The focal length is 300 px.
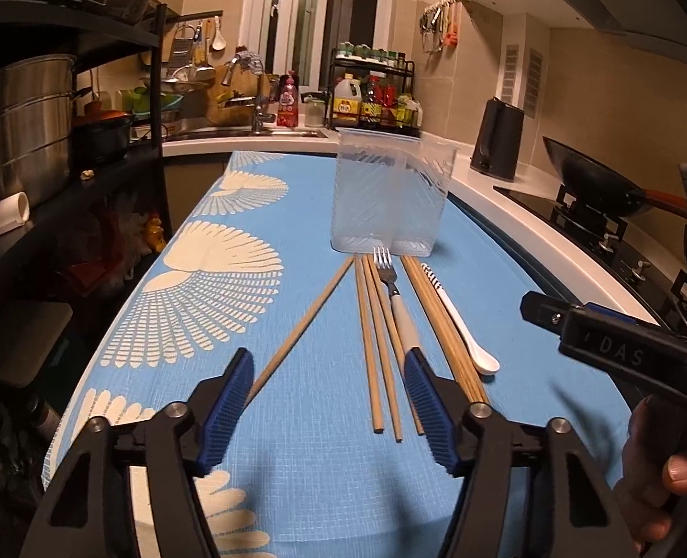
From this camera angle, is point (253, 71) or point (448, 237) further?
point (253, 71)

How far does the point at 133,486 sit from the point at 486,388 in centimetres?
26.9

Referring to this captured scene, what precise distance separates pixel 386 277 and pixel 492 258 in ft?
0.66

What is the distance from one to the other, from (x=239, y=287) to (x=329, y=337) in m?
0.11

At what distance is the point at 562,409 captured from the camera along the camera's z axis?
0.19 meters

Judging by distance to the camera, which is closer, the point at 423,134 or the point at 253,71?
the point at 253,71

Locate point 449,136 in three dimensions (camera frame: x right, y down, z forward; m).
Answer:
(0.429, -0.565, 1.026)

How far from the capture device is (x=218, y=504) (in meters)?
0.12

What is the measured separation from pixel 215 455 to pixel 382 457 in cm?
12.8

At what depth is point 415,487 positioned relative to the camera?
0.468 ft

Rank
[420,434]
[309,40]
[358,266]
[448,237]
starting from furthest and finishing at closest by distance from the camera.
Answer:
[309,40] → [448,237] → [358,266] → [420,434]

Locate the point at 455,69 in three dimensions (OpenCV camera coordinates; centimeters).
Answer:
(44.3, -80.7, 86.7)

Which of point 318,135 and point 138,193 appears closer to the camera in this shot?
point 138,193

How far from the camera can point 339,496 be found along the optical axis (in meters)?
0.14

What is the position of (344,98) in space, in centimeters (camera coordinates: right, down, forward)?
(1.3, -80.0, 113.3)

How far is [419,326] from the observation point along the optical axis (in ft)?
0.89

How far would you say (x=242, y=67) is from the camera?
0.92 m

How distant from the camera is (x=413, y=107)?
111.7cm

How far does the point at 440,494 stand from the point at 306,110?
148.2cm

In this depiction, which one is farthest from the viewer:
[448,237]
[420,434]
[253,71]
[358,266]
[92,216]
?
[253,71]

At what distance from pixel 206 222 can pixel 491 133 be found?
78.9 cm

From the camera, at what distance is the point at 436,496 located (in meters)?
0.14

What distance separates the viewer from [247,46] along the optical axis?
1.11 m
